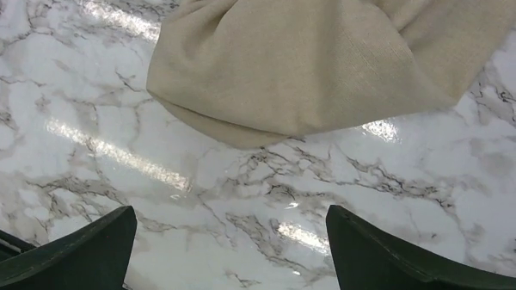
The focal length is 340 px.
[INFO] the cloth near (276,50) left/right of gripper: right
[INFO] the cloth depth (from camera) (cm): 26
